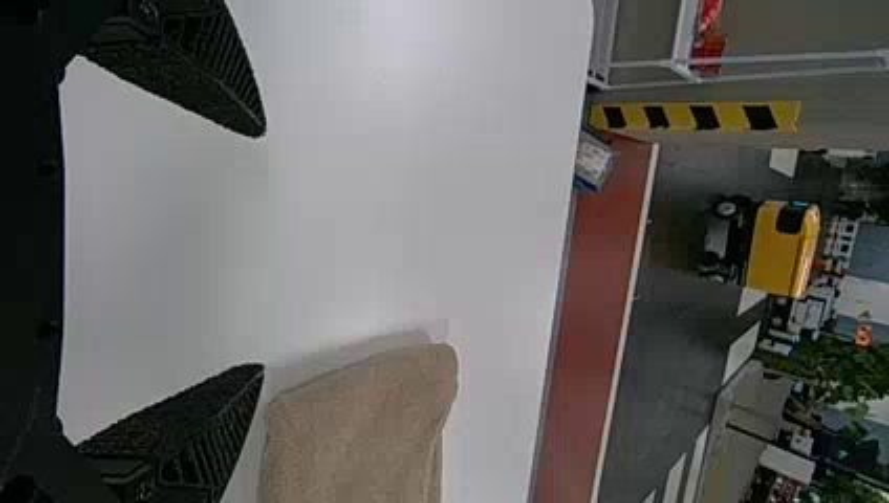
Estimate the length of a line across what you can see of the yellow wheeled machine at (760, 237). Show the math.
True size ≈ 71.1 cm
Endpoints: (752, 286), (767, 201)
Size in the image = sqrt((767 - 752)^2 + (286 - 201)^2) = 86 px
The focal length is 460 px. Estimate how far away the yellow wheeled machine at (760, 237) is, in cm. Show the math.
Depth = focal length * true size / size in the image = 460 * 71.1 / 86 = 380.3 cm
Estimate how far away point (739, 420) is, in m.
6.63
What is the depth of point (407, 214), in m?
0.37
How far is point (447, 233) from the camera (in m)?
0.40
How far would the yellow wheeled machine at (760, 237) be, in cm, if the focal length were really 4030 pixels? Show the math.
Depth = focal length * true size / size in the image = 4030 * 71.1 / 86 = 3331.8 cm
